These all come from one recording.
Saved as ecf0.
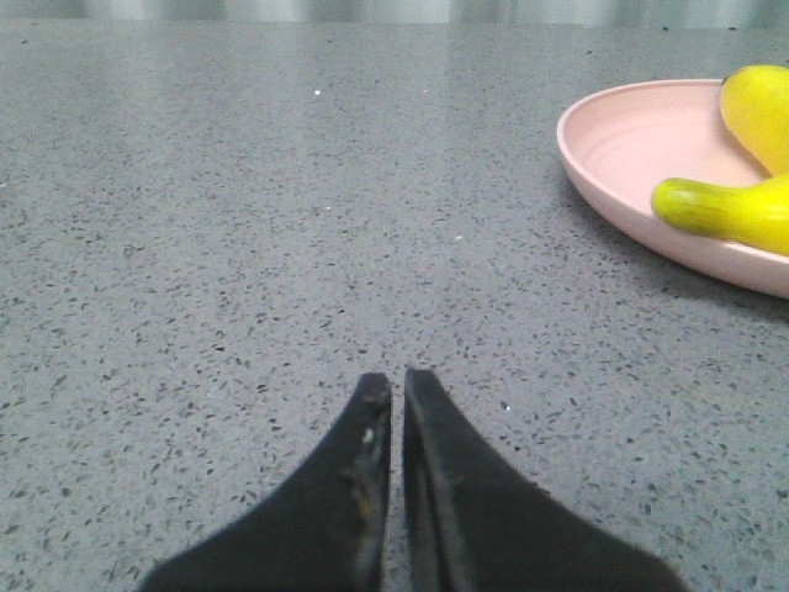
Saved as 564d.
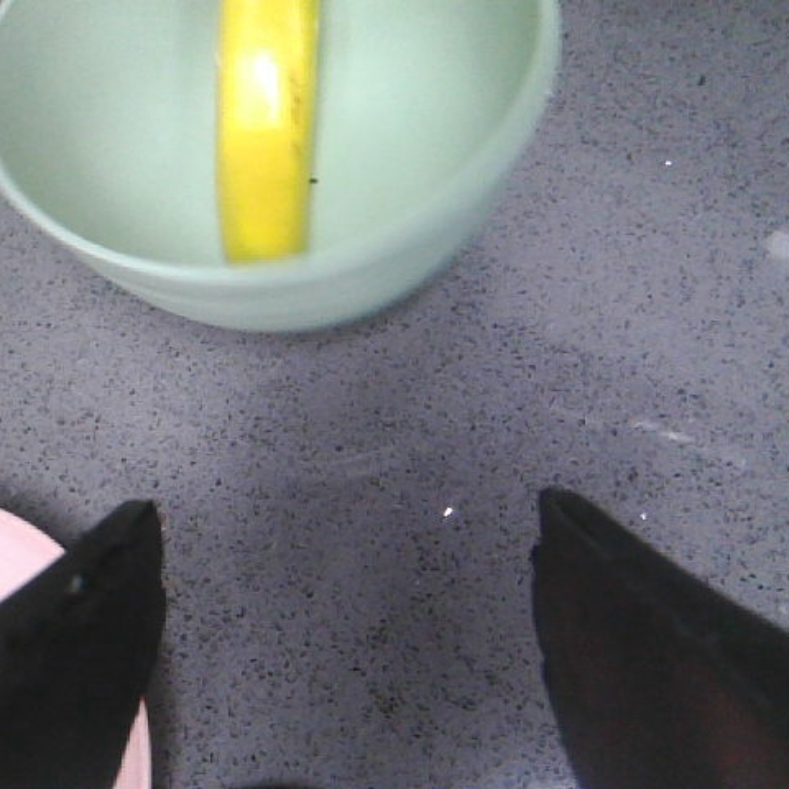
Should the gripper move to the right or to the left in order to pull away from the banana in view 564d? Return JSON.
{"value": "right"}
